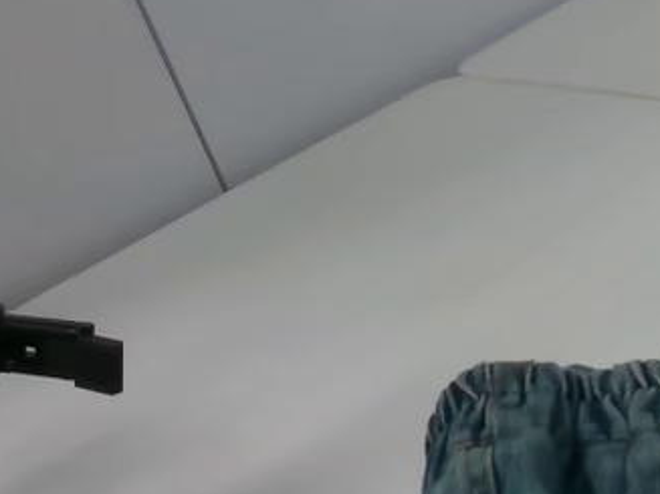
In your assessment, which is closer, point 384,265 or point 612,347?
point 612,347

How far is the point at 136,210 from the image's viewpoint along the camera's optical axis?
0.899m

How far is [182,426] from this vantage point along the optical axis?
602 mm

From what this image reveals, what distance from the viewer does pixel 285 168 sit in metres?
0.908

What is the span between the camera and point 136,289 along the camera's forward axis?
0.802m

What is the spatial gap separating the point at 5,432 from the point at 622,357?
0.349m

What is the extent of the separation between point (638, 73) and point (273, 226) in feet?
0.824

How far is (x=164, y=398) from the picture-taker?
638mm

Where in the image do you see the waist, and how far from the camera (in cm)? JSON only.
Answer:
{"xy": [648, 410], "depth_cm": 36.5}

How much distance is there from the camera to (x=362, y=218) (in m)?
0.758

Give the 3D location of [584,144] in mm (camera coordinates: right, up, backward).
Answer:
(146, 60, -724)

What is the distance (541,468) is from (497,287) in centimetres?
25.6

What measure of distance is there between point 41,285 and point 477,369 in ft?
1.812

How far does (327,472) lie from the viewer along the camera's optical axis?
1.693ft

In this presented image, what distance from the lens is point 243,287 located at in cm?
73.2

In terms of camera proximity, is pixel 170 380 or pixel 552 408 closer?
pixel 552 408

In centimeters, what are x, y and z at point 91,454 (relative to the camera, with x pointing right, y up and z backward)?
(-11.9, -10.4, -61.3)

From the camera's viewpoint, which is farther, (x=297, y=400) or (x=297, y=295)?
(x=297, y=295)
